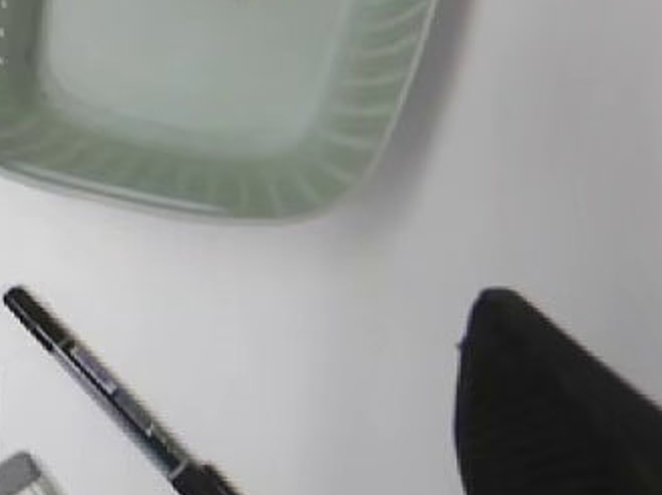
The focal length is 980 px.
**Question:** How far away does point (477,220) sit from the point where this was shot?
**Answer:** 374mm

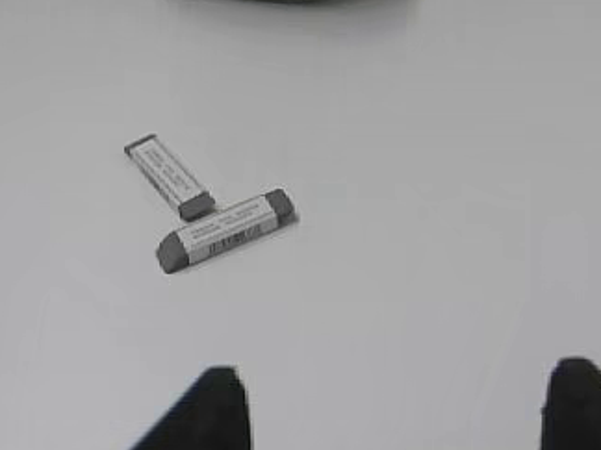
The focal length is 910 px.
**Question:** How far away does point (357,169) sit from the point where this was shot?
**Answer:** 452mm

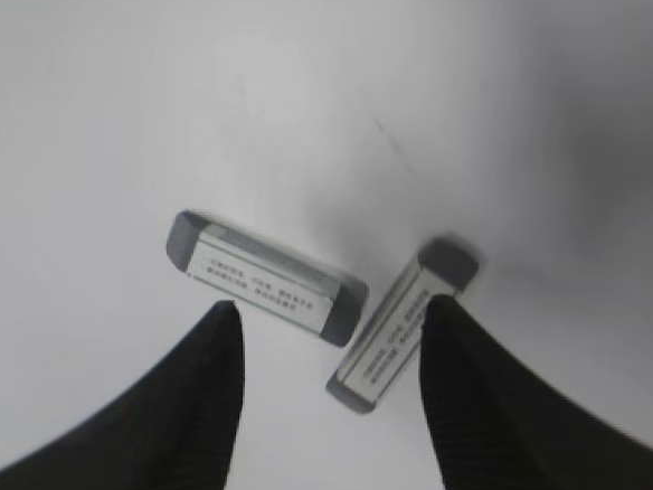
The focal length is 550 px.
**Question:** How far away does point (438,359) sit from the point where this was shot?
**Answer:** 104mm

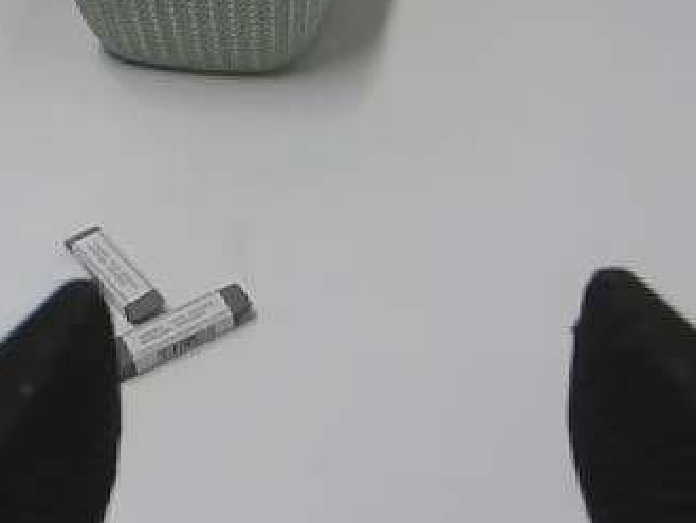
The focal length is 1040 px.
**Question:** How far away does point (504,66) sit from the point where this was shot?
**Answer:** 565mm

